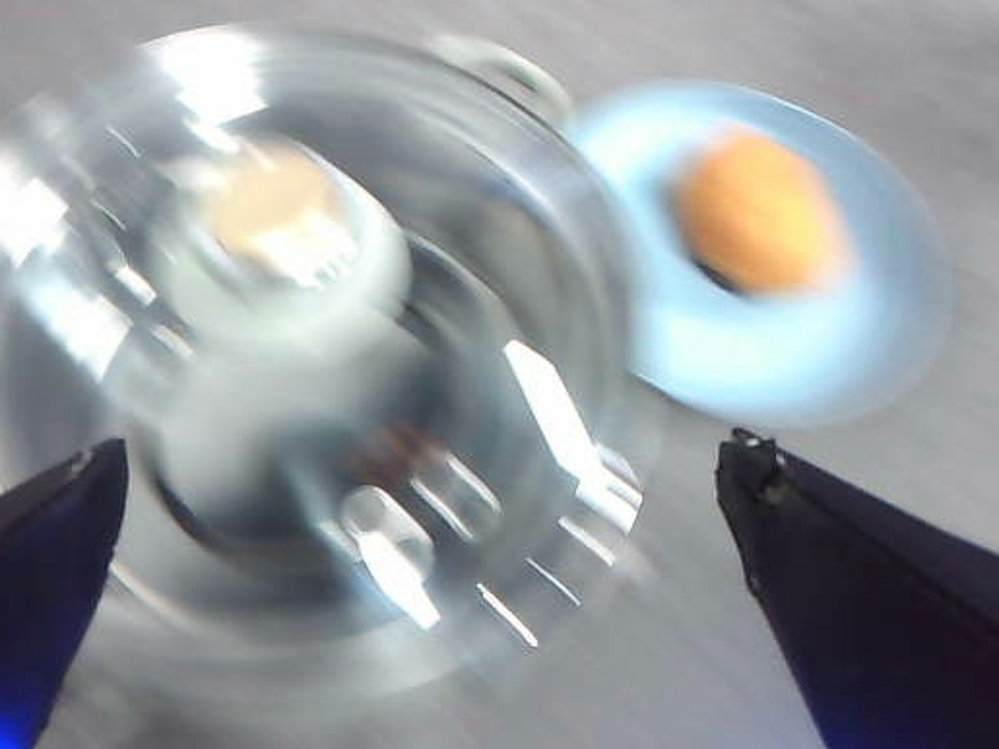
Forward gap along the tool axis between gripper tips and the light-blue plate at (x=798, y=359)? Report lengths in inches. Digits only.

11.2

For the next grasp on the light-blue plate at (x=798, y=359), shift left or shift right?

right

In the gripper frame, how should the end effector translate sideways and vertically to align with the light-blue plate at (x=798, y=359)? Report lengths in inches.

right: 7.3, down: 4.6

